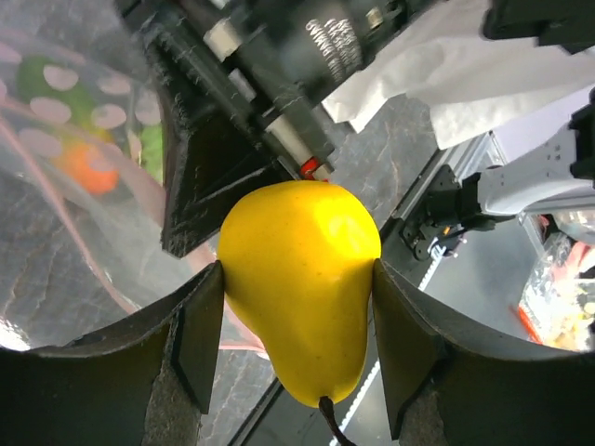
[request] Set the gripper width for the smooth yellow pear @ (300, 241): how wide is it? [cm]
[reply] 5.3
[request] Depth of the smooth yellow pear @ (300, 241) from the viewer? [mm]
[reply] 125
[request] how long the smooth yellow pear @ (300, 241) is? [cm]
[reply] 7.5
